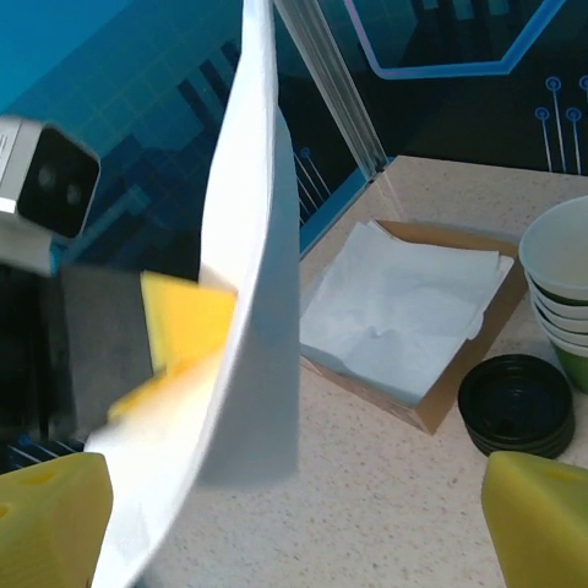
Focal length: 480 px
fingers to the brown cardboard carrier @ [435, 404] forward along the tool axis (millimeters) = 301
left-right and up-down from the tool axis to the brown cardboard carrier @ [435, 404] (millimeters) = 139 to the right, 223 down
